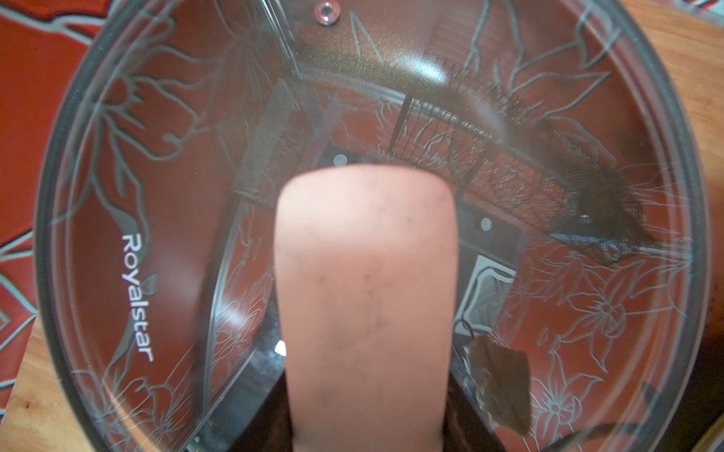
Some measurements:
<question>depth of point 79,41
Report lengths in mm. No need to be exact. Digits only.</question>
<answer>222</answer>
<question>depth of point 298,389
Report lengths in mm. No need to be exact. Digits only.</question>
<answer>72</answer>
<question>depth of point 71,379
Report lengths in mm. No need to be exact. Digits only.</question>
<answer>116</answer>
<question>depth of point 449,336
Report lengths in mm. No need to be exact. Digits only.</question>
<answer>72</answer>
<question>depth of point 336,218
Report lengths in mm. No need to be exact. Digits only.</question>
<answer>68</answer>
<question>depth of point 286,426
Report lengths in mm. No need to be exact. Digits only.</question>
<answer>73</answer>
